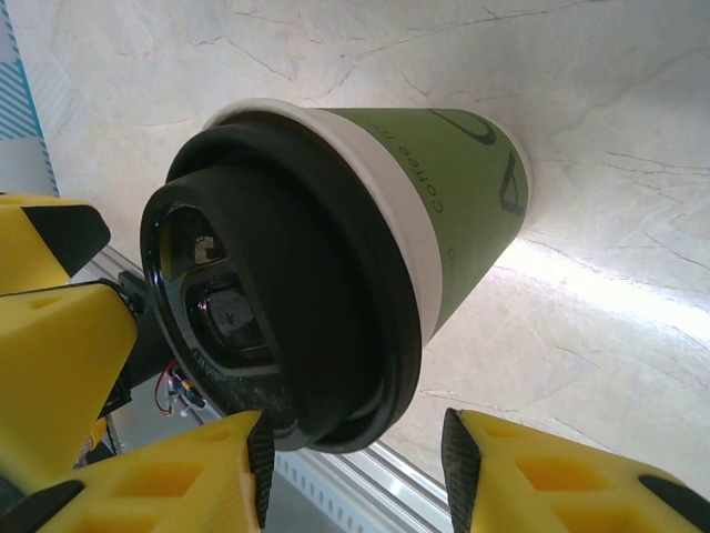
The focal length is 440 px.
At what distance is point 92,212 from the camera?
0.160m

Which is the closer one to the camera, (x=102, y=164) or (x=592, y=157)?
(x=592, y=157)

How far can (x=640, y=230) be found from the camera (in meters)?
0.155

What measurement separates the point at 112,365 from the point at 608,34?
6.86 inches

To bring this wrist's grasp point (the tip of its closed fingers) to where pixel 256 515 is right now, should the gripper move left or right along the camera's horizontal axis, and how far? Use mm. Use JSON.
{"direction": "left", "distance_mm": 19}

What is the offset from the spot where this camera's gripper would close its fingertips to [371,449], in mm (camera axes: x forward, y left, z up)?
(216, -14, -94)

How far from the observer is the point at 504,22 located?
0.522 ft

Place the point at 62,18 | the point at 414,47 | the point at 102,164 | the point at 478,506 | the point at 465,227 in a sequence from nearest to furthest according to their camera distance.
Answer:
the point at 478,506
the point at 465,227
the point at 414,47
the point at 62,18
the point at 102,164

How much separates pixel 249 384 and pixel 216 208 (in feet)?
0.151

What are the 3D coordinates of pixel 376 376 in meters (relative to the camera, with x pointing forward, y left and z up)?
(0.092, -0.006, -0.023)

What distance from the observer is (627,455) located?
7.39 inches

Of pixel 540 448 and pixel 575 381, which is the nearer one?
pixel 540 448

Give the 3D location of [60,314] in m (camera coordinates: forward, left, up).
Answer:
(0.085, 0.057, -0.009)

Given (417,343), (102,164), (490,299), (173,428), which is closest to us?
(417,343)

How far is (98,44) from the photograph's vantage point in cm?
35.4

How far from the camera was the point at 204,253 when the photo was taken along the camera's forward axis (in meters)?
0.105

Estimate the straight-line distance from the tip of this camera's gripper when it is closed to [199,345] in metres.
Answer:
0.050

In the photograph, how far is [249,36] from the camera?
0.244 metres

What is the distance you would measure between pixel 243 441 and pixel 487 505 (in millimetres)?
40

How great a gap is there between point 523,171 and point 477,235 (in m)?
0.056

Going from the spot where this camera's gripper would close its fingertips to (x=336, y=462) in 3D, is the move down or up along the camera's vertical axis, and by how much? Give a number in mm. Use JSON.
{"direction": "down", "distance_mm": 120}

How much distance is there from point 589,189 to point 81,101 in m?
0.446

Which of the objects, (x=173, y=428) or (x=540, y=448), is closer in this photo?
(x=540, y=448)

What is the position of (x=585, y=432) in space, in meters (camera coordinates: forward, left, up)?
(0.197, -0.107, -0.075)

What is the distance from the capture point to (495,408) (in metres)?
0.225

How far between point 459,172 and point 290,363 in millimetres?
69

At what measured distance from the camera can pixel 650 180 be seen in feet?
0.484
